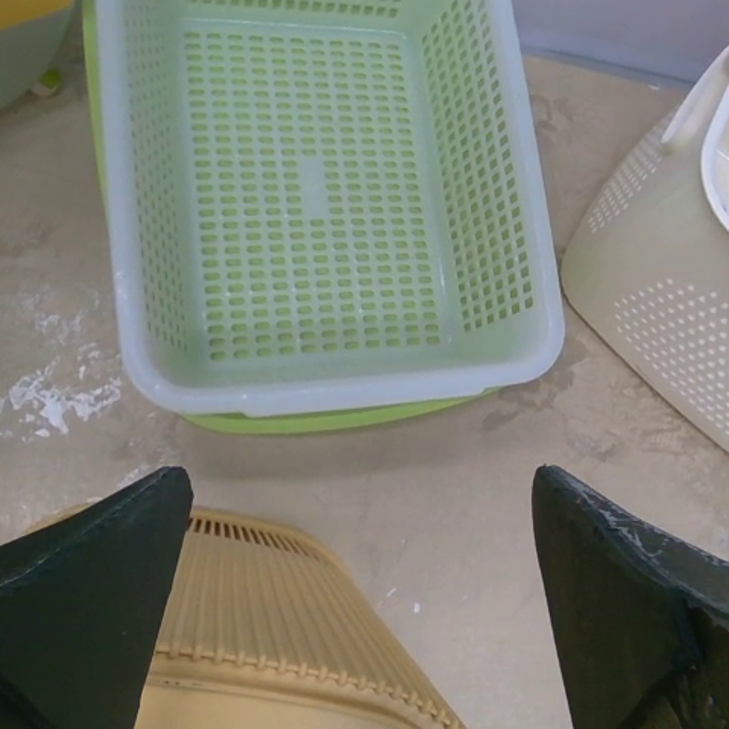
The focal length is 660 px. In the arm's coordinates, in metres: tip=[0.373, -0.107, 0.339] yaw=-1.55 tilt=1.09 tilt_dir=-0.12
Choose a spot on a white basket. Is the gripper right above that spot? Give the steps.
White basket: pixel (331, 236)
Spot straight below the gripper: (259, 507)
Error right in the picture ≈ 0.042 m
Error up in the picture ≈ 0.199 m
Picture right, in the arm's axes = (cos(yaw), sin(yaw)) = (cos(-1.55), sin(-1.55)) = (0.021, -1.000)
Picture up, in the arm's axes = (-sin(yaw), cos(yaw)) = (1.000, 0.021)
Move = error right · picture right + error up · picture up = 0.042 · (0.021, -1.000) + 0.199 · (1.000, 0.021) = (0.200, -0.038) m
Target = tip + move = (0.373, -0.107) + (0.200, -0.038) = (0.573, -0.145) m
Distance to move = √(0.200² + (-0.038)²) = 0.204 m
Lined up (within 0.02 m)? 0.204 ≥ 0.02, so no
